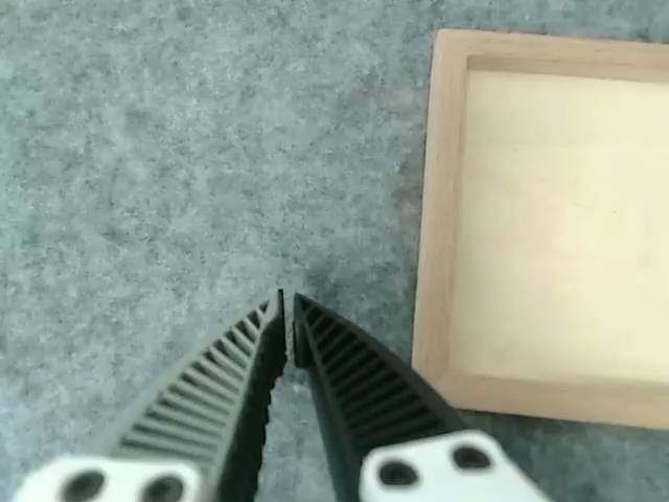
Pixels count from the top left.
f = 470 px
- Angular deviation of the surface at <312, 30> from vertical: 90 degrees
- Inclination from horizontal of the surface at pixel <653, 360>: 0 degrees
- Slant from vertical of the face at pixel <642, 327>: 66 degrees
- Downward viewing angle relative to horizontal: 79 degrees
